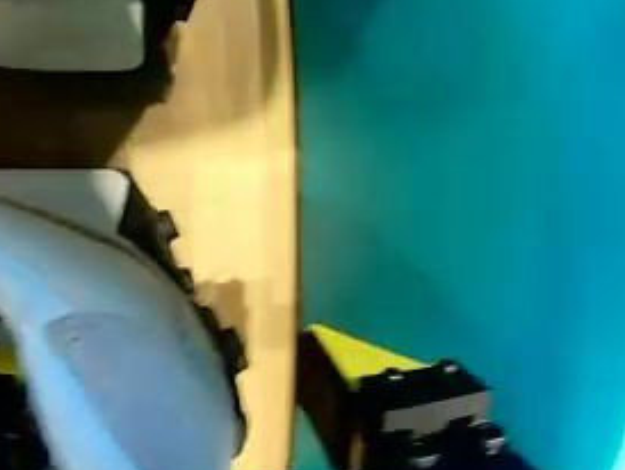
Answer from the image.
Seen from the camera, the spot at (x=62, y=160) lies at a depth of 0.137 m.
Looking through the camera, the spot at (x=370, y=110) is about 0.136 m away.
From the viewpoint of this photo, the spot at (x=471, y=382) is 0.088 m away.
From the lens, the spot at (x=92, y=133) is about 0.140 m away.
Along the camera's viewing axis, the spot at (x=575, y=78) is 0.079 m out.
